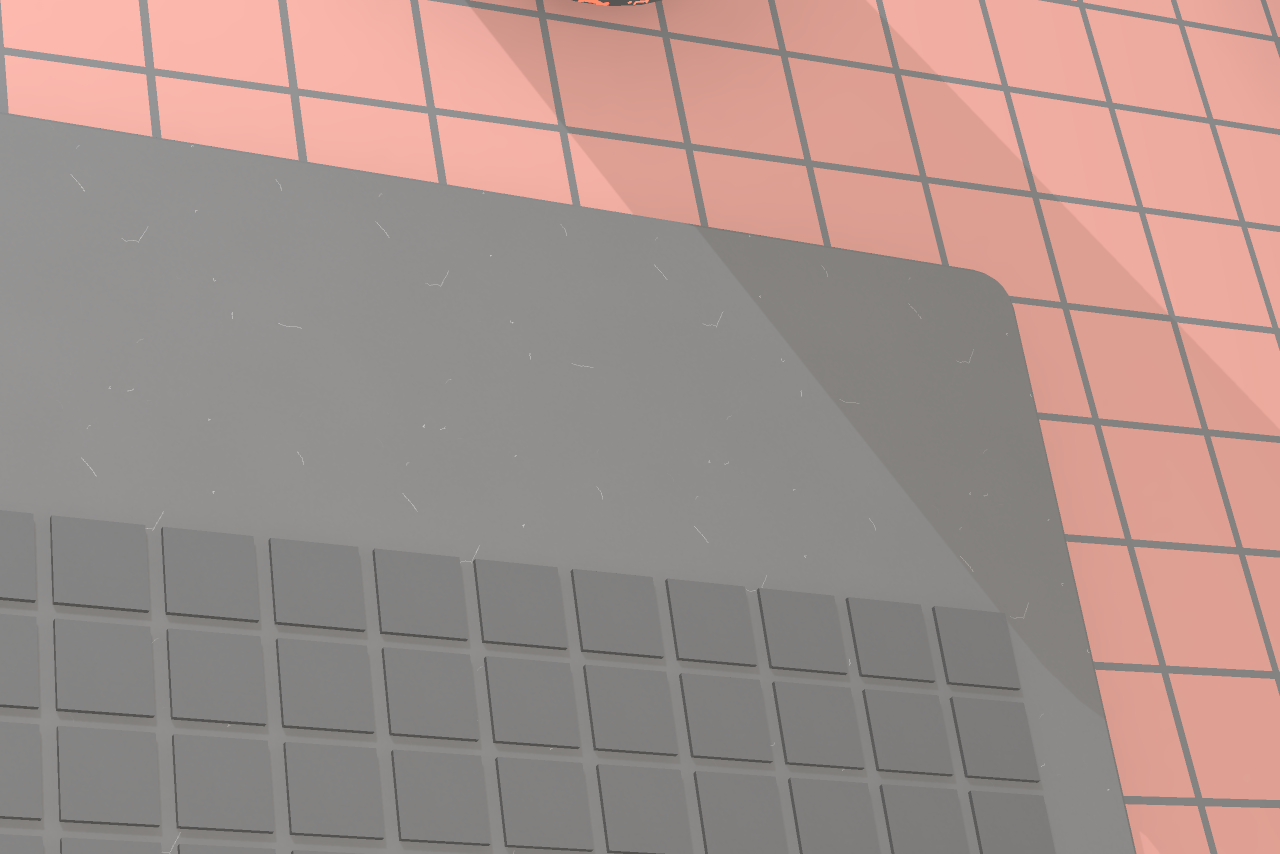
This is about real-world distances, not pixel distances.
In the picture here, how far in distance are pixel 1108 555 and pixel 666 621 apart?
11.8cm

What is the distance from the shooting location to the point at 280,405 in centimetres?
51.3

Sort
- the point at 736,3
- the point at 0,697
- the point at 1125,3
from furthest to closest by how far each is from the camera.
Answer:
the point at 1125,3 > the point at 736,3 > the point at 0,697

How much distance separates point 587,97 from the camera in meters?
0.60

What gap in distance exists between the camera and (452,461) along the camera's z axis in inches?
20.60

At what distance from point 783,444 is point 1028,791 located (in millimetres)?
80

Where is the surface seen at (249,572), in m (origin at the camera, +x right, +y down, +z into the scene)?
(-0.066, 0.025, 0.492)

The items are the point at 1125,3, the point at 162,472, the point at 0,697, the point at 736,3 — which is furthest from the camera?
the point at 1125,3

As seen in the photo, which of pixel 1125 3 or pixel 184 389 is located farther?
pixel 1125 3

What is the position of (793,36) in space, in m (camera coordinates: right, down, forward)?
(0.034, -0.085, 0.637)

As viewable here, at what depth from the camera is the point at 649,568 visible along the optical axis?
531 mm

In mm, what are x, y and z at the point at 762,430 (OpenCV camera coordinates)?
(23, 1, 559)

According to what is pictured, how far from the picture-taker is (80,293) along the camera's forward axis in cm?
50.7

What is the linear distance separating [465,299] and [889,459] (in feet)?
0.30

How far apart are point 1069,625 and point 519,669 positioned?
4.80 inches

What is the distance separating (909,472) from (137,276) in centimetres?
15.6

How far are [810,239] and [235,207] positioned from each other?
13.4 centimetres

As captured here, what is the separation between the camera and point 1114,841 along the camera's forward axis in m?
0.55

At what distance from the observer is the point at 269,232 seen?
1.743 ft

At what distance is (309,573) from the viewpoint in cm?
49.7

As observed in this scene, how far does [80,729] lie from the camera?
0.46 m

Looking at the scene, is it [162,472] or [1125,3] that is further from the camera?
[1125,3]

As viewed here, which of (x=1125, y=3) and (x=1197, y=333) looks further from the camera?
(x=1125, y=3)
